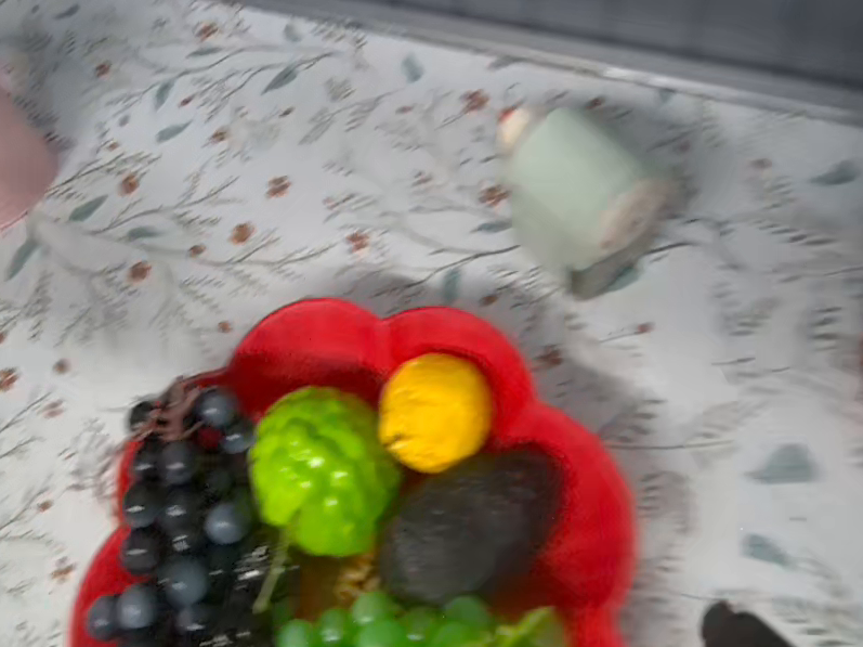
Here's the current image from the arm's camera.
Do you think the small yellow fruit @ (430,409) is too wide for the gripper fingers if they open to 4 centimetres? (Y/N)
Y

camera frame: the location of the small yellow fruit @ (430,409) relative to the fruit bowl @ (322,341), as left/right, up/down, forward/back distances? (Unit: cm) A rough figure will do. Count left and up and forward as positive.
-5, -2, -6

